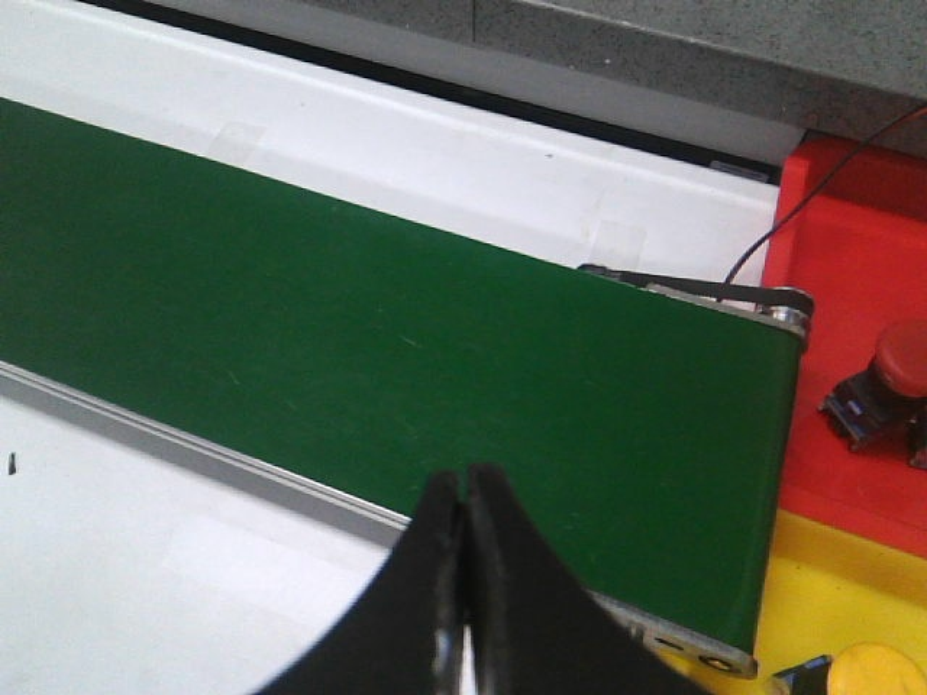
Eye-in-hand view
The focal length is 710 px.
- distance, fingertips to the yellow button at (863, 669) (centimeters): 22.0
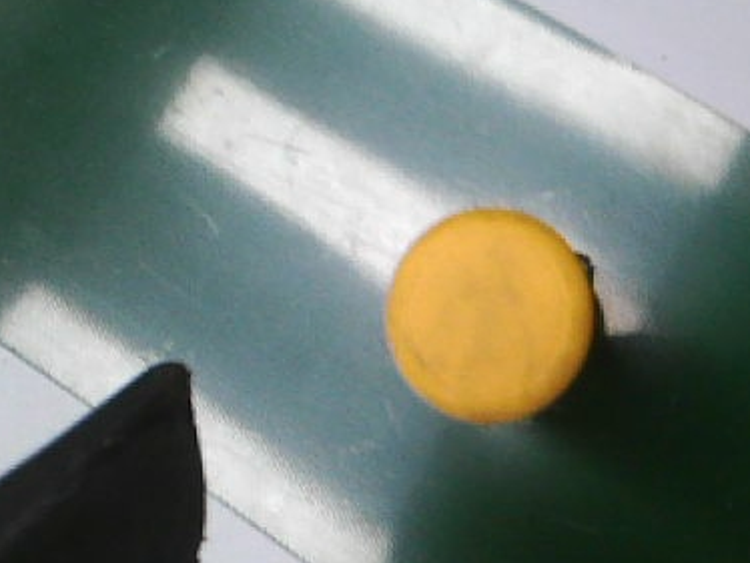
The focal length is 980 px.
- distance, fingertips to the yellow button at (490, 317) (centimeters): 4.4
